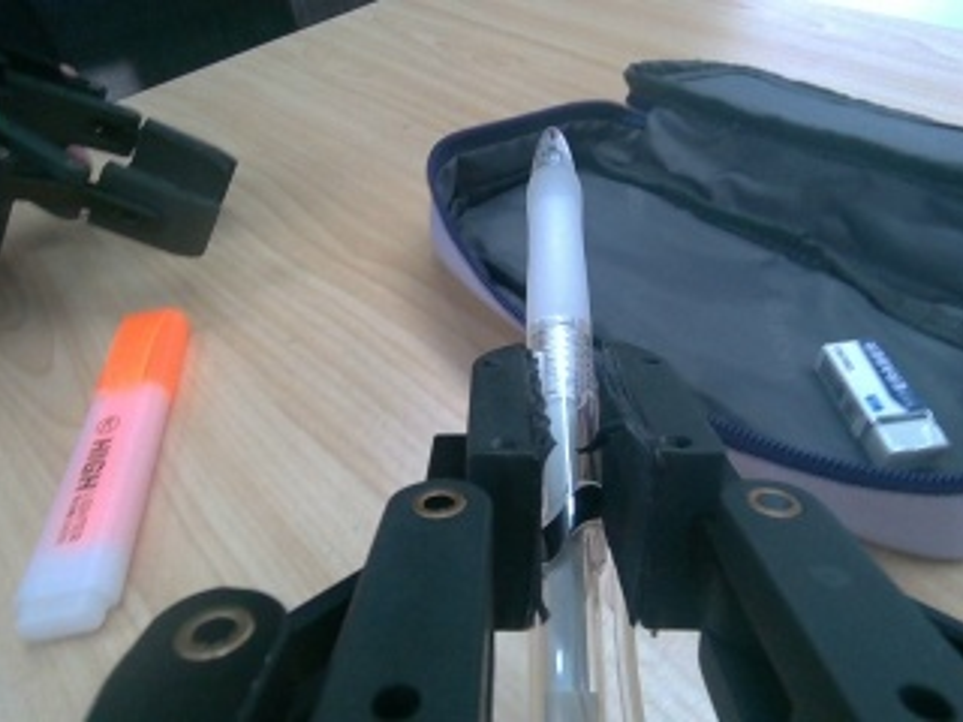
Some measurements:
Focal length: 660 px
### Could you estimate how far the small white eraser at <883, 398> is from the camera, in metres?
0.189

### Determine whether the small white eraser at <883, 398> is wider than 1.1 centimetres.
Yes

